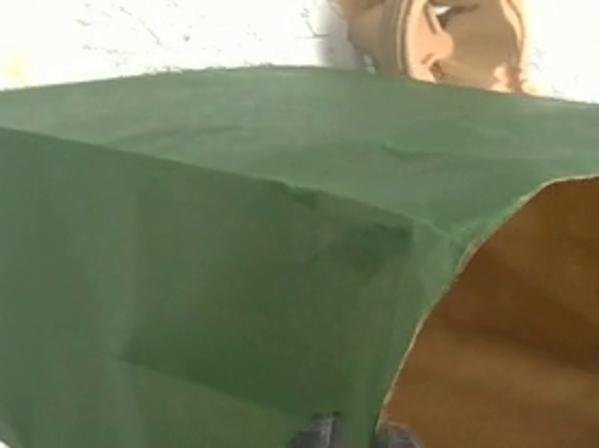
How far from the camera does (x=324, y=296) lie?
6.23 inches

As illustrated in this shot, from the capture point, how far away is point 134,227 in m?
0.203

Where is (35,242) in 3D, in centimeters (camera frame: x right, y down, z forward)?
(-7.2, 0.6, 23.9)

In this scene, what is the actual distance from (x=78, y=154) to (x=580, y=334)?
17.6cm

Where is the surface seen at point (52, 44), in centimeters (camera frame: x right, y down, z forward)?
(-10.2, -7.3, 37.1)

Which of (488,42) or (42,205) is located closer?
(42,205)

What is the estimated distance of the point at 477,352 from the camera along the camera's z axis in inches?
12.01

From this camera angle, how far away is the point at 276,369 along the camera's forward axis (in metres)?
0.170

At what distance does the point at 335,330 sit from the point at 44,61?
25.4 cm

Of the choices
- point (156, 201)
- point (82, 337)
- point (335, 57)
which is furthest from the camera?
point (335, 57)

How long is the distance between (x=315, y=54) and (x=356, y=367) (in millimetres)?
345

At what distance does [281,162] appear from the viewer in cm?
18.6

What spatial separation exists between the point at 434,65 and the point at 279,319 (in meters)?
0.376

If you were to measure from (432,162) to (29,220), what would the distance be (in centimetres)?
11.6

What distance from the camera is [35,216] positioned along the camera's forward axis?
0.777 feet

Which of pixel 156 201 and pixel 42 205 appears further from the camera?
pixel 42 205

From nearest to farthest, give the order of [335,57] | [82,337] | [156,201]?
[156,201] < [82,337] < [335,57]

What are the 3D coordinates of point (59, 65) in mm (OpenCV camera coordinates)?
(-100, -65, 373)

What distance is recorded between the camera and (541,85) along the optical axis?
65.0 centimetres

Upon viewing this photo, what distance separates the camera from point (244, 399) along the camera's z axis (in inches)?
7.06

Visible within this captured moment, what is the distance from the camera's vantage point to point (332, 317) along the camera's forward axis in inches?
6.17

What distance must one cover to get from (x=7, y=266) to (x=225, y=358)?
0.327 ft

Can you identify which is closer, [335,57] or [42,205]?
[42,205]
